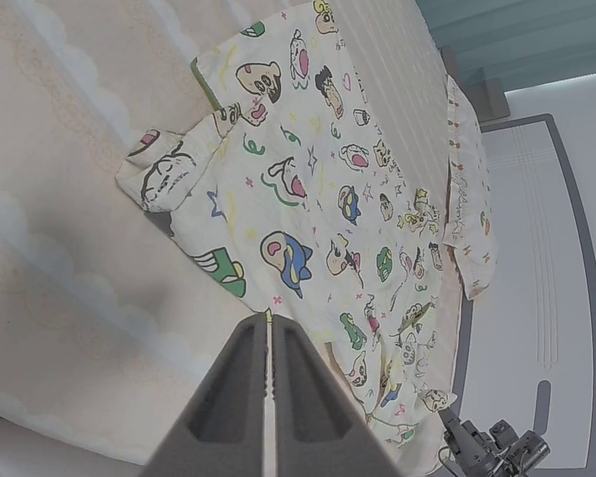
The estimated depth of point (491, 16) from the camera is 116.1 centimetres.
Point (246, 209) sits 20.8 centimetres from the camera.
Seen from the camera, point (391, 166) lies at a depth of 45.1 centimetres.
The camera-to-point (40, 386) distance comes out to 11.8 centimetres.
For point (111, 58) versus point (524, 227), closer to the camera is point (111, 58).
